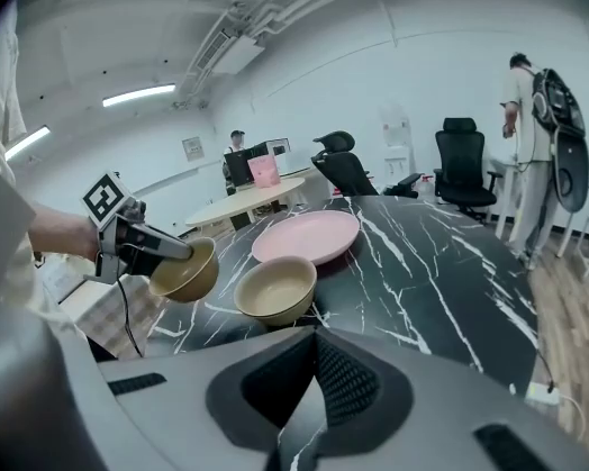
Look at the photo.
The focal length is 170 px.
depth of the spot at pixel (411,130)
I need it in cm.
144.1
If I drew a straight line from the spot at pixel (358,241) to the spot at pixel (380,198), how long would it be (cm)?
30.8
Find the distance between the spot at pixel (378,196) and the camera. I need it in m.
0.586
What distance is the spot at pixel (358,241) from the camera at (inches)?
13.8
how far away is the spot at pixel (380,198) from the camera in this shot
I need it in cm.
56.0
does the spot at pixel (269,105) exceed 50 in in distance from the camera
Yes
